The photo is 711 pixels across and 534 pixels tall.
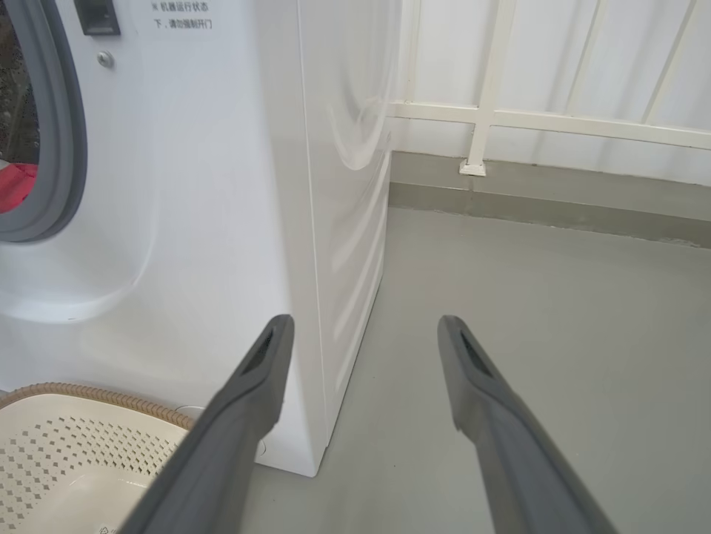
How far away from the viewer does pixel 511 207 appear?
915 mm

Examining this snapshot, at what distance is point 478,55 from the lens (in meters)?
0.870

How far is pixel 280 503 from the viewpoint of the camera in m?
0.417

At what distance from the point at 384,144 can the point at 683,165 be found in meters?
0.980

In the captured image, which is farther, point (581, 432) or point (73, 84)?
point (581, 432)

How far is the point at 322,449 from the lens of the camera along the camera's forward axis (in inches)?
16.57

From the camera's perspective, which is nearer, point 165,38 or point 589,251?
point 165,38

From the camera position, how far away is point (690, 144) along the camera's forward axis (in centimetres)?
84.2

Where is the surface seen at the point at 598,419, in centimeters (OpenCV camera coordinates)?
(33.3, 21.0, 49.6)

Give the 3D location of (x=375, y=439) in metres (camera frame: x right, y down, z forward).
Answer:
(0.026, 0.227, 0.479)

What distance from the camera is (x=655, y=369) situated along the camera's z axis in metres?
0.561

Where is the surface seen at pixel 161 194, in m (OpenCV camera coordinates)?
(-0.116, -0.043, 0.213)

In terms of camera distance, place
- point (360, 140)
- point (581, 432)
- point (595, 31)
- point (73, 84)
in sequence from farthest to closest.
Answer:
point (595, 31), point (581, 432), point (360, 140), point (73, 84)

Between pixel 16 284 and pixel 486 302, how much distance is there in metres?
0.674

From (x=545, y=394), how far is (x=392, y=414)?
226mm

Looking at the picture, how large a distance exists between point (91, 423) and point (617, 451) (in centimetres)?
63.6

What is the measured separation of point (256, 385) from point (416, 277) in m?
0.682

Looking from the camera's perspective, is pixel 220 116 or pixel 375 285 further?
pixel 375 285

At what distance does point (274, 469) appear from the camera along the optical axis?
0.446m

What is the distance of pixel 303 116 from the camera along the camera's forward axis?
215 mm

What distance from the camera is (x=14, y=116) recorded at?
482 mm

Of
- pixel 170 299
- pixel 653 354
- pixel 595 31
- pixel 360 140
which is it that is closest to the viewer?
pixel 170 299

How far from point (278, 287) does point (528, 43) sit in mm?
947
